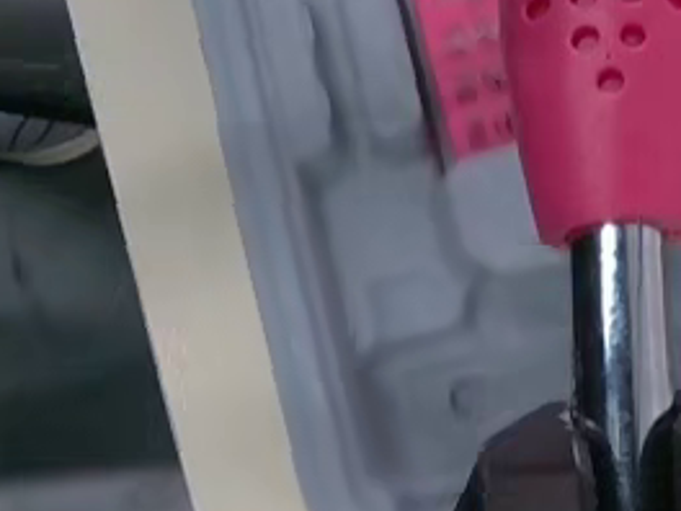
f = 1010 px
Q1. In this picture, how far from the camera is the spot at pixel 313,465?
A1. Around 16.2 centimetres.

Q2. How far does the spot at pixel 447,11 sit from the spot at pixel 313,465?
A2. Around 7.6 centimetres.

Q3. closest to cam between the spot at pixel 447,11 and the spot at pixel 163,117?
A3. The spot at pixel 447,11.

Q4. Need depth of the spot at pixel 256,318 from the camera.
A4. Around 18.3 centimetres.

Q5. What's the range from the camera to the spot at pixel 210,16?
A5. Around 17.2 centimetres.

